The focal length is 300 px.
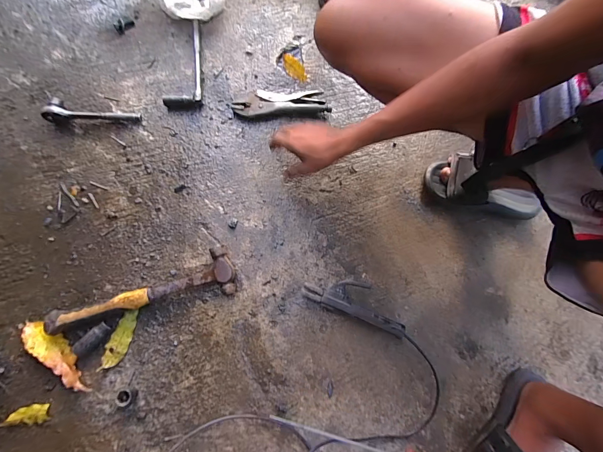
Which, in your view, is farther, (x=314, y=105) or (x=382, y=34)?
(x=314, y=105)

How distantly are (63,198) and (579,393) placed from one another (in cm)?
108.7

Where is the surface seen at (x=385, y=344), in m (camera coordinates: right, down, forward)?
(0.157, 0.220, 0.550)

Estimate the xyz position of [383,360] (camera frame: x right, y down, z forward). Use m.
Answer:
(0.150, 0.246, 0.542)

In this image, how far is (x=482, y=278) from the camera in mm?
616

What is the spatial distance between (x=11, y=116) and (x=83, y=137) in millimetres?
157

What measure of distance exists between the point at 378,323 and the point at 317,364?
13.0 cm

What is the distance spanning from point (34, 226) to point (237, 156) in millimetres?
412

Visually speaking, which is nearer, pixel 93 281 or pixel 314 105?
pixel 93 281

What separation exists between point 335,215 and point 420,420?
1.300 ft

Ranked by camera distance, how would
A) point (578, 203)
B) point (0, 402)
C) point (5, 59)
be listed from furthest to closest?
point (5, 59) > point (0, 402) > point (578, 203)

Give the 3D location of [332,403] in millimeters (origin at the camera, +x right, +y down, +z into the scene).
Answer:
(54, 307, 512)

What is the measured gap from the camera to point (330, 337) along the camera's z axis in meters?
0.538

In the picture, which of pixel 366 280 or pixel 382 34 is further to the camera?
pixel 366 280

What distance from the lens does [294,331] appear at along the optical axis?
53.8cm

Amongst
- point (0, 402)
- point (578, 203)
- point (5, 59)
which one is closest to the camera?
point (578, 203)

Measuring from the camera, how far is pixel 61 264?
56.0 centimetres

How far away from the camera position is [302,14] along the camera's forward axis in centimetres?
70.8

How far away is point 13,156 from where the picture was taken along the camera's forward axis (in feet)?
1.979

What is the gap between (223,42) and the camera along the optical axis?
67.6 cm

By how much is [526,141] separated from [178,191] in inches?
22.99

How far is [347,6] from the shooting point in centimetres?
42.6

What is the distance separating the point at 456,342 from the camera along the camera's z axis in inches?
22.53
